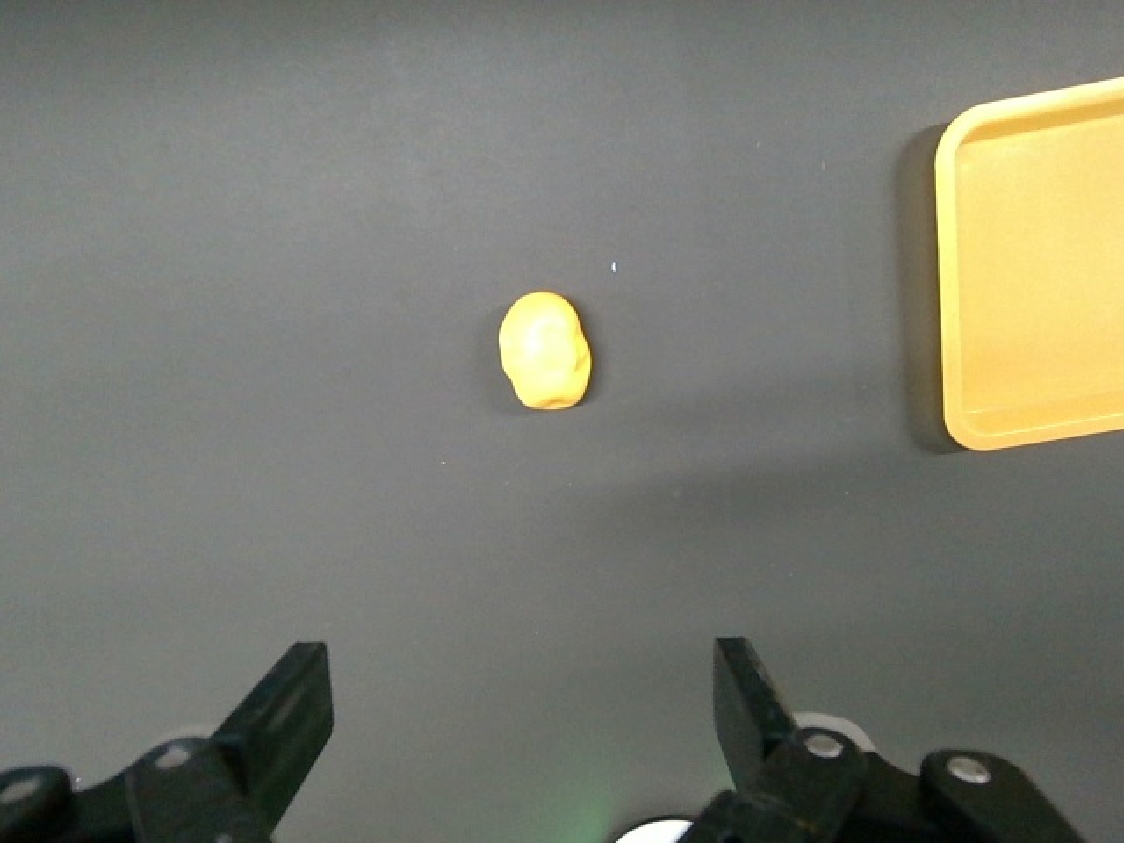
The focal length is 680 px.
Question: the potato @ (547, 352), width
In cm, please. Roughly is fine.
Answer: 7 cm

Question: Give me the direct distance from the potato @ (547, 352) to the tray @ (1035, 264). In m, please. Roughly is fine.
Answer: 0.39 m

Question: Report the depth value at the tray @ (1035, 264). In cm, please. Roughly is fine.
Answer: 53 cm

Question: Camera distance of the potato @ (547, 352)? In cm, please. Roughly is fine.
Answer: 51 cm

